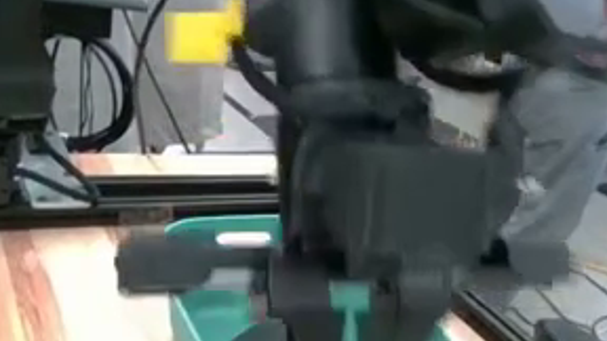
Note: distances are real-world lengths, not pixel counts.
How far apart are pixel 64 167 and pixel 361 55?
1.651 feet

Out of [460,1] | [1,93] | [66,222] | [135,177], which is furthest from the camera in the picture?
[135,177]

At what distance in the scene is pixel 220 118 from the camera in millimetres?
2651

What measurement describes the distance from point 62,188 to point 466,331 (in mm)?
393

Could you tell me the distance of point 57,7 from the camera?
92.1cm

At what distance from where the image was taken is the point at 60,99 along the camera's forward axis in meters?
1.454

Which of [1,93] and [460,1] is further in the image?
[1,93]

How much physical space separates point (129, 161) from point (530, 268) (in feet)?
1.998

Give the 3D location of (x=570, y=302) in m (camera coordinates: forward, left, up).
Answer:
(2.579, -1.042, -0.514)

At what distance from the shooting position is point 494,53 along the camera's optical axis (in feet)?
0.749

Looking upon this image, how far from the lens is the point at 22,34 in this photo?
1.773 ft

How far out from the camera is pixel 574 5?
0.220 meters

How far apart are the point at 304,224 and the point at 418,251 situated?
0.049m

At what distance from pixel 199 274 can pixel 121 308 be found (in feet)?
1.036

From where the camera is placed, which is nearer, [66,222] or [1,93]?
[1,93]

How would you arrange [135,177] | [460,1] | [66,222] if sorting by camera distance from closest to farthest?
[460,1], [66,222], [135,177]

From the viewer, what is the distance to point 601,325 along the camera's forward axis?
2.456 meters

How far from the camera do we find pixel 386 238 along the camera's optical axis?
206mm

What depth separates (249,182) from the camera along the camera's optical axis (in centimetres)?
75.3

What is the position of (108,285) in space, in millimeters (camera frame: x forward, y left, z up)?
(558, 157, -94)

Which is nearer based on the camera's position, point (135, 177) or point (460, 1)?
point (460, 1)

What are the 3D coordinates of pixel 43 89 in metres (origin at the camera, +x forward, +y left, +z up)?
(0.576, 0.211, 0.064)

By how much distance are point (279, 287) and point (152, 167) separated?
57.4cm
